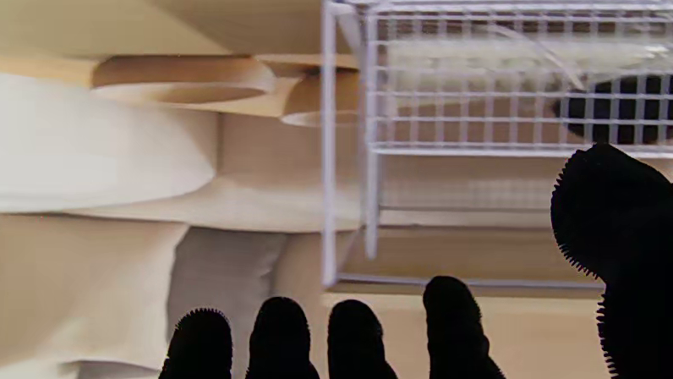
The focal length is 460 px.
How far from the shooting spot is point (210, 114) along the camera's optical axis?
0.586m

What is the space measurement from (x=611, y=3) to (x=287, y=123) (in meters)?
0.398

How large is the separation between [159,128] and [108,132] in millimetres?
59

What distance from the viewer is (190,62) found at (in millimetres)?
547

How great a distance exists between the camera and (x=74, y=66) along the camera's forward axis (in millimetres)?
578

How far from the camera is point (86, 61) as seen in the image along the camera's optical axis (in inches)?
22.54

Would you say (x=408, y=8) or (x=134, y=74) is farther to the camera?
(x=134, y=74)

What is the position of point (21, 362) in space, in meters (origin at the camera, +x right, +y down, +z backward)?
(-0.376, 0.210, -0.612)

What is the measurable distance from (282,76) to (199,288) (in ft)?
0.906

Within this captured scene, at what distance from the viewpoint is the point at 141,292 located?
0.595 meters

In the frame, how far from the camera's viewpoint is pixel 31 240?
609 millimetres

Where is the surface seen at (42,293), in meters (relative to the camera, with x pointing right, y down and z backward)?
(-0.348, 0.126, -0.606)

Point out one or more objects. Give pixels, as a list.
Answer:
- white wire drawer [634, 103]

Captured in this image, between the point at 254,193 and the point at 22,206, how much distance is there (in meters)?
0.277

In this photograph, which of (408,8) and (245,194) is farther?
(245,194)

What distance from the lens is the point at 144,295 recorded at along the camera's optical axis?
59.5 cm

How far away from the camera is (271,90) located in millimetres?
556
